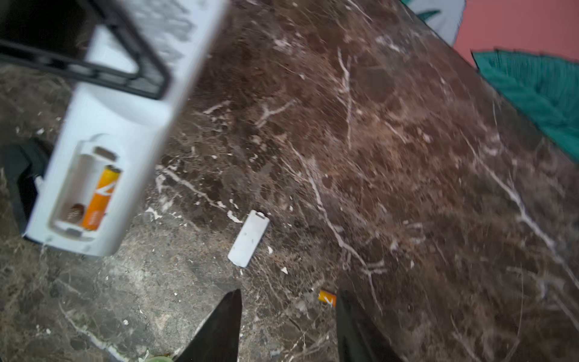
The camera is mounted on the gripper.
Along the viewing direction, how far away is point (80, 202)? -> 0.133 m.
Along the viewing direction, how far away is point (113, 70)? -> 0.106 m.
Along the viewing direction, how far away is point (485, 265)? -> 0.271 m.
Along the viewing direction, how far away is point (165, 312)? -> 0.220 m.
